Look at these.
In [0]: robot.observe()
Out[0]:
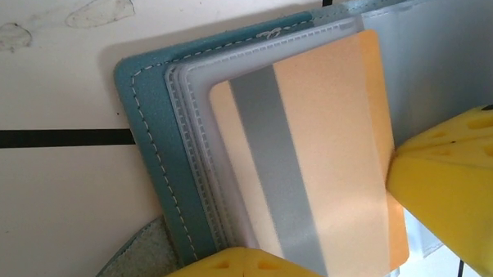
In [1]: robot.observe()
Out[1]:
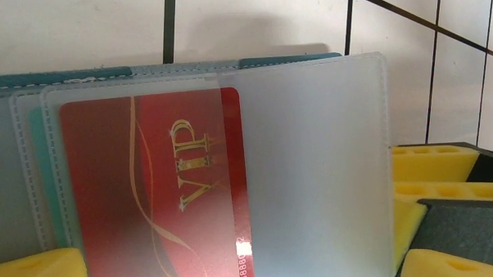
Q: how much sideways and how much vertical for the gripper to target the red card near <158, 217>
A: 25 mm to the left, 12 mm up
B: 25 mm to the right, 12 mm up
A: A
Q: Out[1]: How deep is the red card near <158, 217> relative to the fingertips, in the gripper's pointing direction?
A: 7 mm.
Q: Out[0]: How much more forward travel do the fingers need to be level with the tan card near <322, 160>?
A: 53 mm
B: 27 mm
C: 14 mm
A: C
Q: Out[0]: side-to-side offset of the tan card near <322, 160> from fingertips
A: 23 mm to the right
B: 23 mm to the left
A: A
